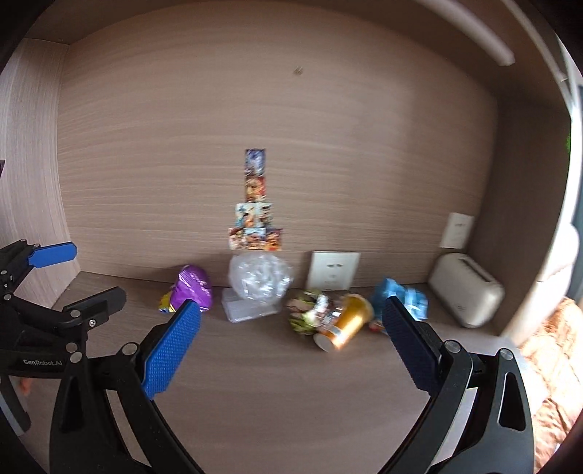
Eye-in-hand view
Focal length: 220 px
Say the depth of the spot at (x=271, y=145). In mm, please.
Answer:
Approximately 293 millimeters.
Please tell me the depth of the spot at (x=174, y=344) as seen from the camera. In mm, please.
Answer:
78 millimeters or so.
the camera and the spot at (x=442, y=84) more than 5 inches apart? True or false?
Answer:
True
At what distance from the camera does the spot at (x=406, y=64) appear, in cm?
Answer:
Around 24.4 centimeters.
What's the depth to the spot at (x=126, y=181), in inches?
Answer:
The spot at (x=126, y=181) sits about 11.0 inches away.
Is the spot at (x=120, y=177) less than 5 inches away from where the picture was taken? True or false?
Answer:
False
